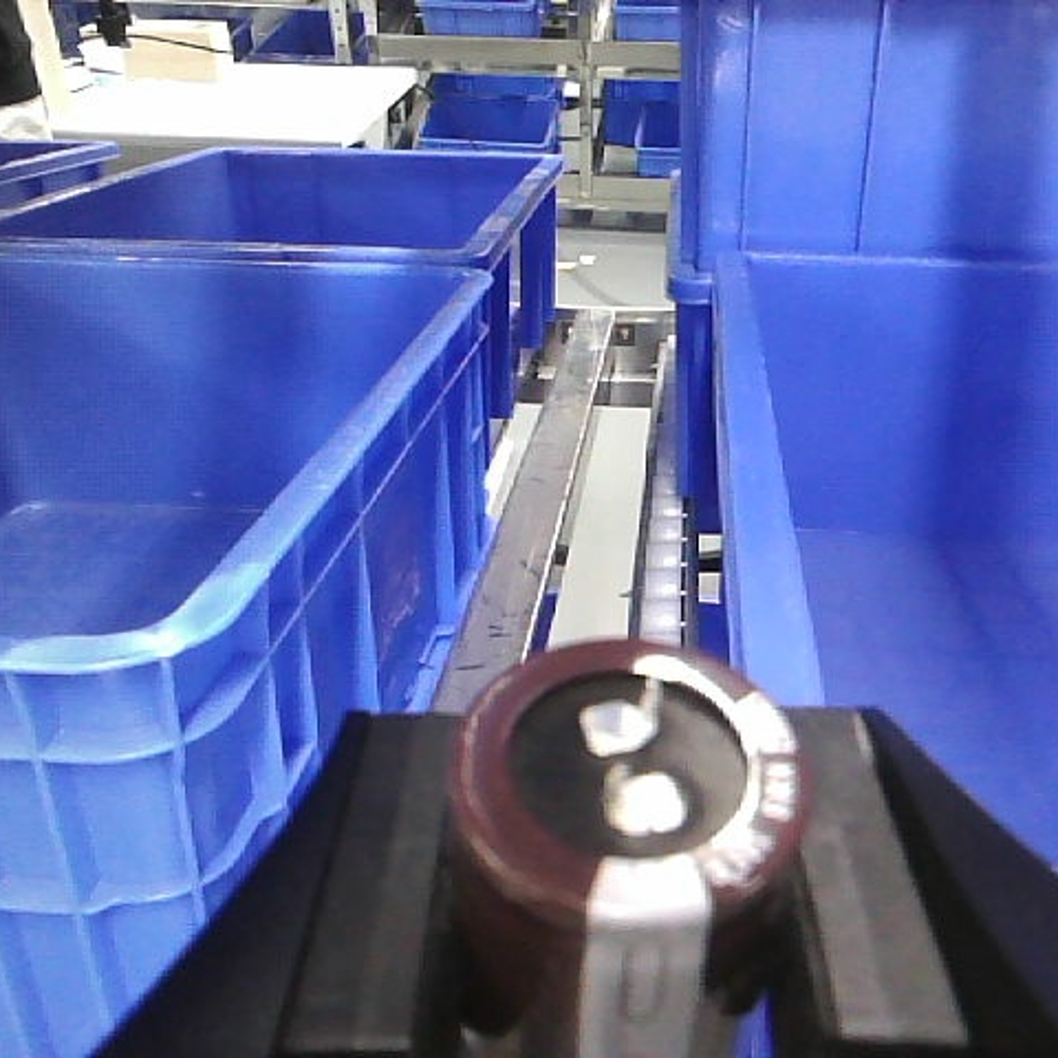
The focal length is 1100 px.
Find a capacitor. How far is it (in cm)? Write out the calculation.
Location: (627, 799)
Endpoints: (455, 849), (796, 849)
Size in the image = 796 - 455 = 341 px
True size ≈ 2.5 cm
Distance = focal length * true size / size in the image = 1100 * 2.5 / 341 = 8.1 cm
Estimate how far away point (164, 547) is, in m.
0.636
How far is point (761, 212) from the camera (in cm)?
59.4
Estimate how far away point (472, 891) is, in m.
0.081
